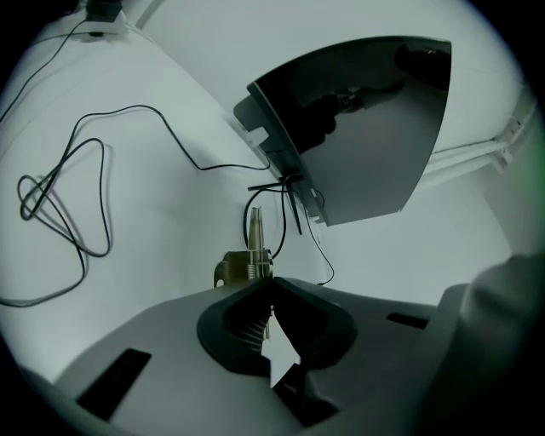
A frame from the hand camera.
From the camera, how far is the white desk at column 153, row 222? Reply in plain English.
Somewhere near 9.8 cm.
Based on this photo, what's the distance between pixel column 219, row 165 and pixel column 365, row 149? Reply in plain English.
Around 28.8 cm, point to point.
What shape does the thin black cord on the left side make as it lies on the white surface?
It makes a loose, tangled set of loops.
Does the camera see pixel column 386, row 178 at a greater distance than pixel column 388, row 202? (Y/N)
N
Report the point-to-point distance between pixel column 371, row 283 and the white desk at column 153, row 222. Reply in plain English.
Estimated: 117.0 cm.
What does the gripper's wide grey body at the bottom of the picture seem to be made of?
It seems to be made of plastic.
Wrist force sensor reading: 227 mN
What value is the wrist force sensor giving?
227 mN
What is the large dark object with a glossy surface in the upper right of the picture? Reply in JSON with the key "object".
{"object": "monitor"}
